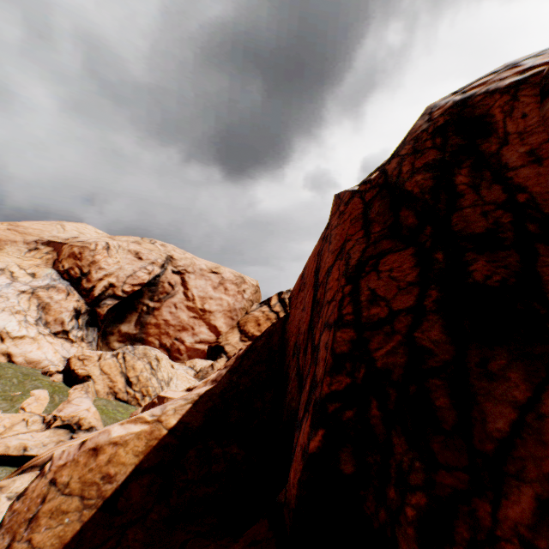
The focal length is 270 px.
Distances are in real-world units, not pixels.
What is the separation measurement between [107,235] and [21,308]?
21.3m

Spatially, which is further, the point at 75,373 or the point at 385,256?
the point at 75,373

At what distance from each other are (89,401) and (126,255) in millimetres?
21549

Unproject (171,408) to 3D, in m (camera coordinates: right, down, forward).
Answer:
(-4.04, 5.29, 10.81)

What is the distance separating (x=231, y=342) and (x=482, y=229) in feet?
117

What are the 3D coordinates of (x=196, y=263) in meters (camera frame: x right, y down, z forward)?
(-12.18, -1.68, 43.06)

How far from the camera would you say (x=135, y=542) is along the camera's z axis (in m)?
7.67

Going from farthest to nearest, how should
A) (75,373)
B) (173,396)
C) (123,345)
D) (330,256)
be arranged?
(123,345)
(75,373)
(173,396)
(330,256)

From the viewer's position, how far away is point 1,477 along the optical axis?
13805 millimetres

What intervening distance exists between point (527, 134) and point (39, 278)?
42.1 metres

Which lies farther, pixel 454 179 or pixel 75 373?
pixel 75 373

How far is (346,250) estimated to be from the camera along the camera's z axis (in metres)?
7.31

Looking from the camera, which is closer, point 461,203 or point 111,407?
point 461,203

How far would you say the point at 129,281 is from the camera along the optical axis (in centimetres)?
3631

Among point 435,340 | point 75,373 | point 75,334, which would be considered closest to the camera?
point 435,340

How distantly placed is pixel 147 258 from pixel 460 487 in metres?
40.6

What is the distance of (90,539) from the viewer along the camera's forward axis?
801cm

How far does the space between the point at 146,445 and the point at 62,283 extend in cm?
3146

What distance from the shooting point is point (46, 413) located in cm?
1834

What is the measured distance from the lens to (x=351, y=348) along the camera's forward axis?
17.1ft

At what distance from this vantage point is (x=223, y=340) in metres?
38.4

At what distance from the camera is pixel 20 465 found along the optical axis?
14734 millimetres

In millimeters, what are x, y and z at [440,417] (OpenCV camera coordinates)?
(2377, 2046, 3932)
